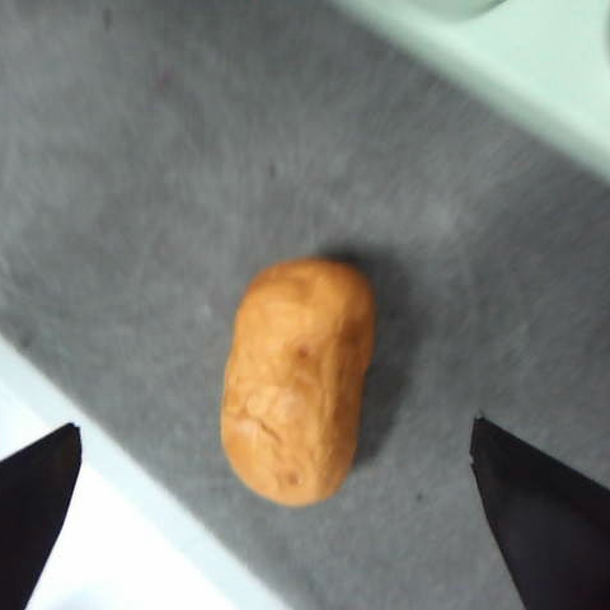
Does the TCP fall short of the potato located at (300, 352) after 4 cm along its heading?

Yes.

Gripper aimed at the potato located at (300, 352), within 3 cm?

Yes.

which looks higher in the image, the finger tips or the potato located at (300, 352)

The potato located at (300, 352).

